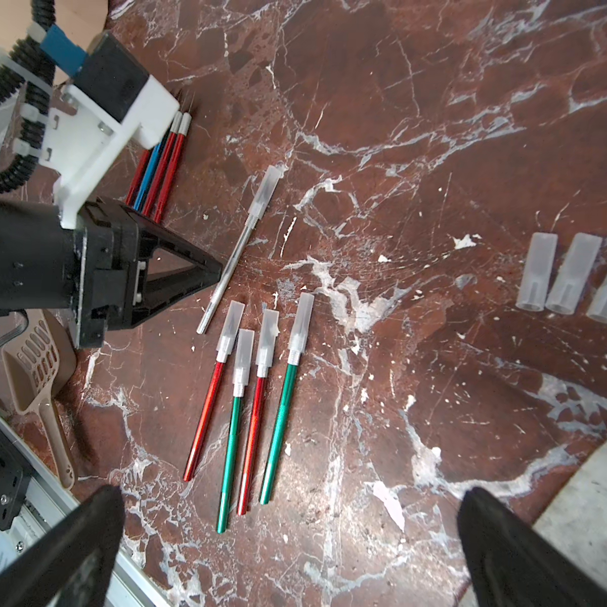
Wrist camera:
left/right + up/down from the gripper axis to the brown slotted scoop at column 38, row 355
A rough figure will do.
0.30 m left and 0.14 m down.
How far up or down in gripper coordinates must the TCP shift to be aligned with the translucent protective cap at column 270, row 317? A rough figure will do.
0.04 m down.
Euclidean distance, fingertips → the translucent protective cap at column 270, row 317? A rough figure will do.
0.17 m.
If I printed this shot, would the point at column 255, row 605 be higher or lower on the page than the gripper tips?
Lower.
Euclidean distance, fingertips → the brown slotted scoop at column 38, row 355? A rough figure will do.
0.43 m.
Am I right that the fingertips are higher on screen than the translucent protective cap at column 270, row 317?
No.
